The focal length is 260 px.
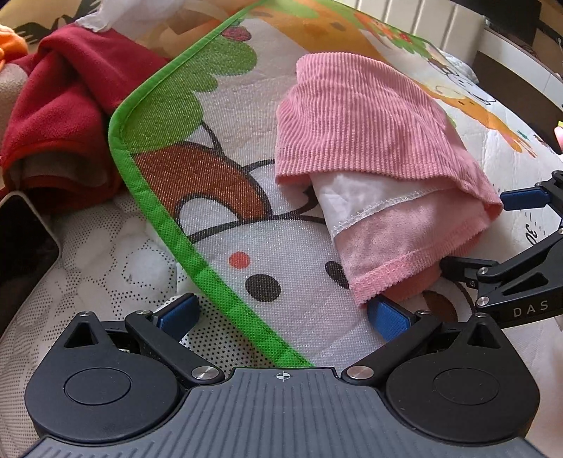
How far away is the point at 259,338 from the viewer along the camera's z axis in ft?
0.389

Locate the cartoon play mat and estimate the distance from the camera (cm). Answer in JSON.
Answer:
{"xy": [225, 218], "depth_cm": 14.7}

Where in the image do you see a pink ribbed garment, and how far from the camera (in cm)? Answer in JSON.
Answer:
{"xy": [372, 140], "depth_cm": 15.0}

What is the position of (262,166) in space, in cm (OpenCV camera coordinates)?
(-1.2, -4.5, 17.6)

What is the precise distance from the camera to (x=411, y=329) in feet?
0.263

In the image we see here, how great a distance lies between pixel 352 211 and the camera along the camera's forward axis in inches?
5.49

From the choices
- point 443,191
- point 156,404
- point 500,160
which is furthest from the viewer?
point 500,160

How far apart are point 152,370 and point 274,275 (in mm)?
88

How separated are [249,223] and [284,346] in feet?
0.230

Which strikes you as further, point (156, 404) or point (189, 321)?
point (189, 321)

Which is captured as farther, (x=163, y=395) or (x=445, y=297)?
(x=445, y=297)

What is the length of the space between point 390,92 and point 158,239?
208mm

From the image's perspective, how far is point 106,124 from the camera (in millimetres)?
164

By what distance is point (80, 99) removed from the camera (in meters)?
0.147

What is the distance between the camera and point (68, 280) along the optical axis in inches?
5.79

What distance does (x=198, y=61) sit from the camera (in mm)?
204

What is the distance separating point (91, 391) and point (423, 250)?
0.160m

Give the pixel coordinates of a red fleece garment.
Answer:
[59,105]

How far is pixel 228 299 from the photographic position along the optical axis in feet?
0.402

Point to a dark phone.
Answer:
(21, 246)

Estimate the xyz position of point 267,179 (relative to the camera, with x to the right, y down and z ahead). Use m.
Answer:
(-0.008, -0.034, 0.170)
